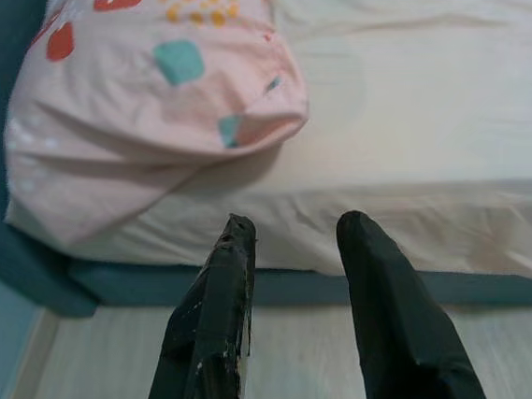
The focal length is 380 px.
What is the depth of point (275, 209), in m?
0.496
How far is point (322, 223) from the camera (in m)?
0.511
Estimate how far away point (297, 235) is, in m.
0.524
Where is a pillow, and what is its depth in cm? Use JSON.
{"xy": [158, 76], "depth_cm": 41.3}
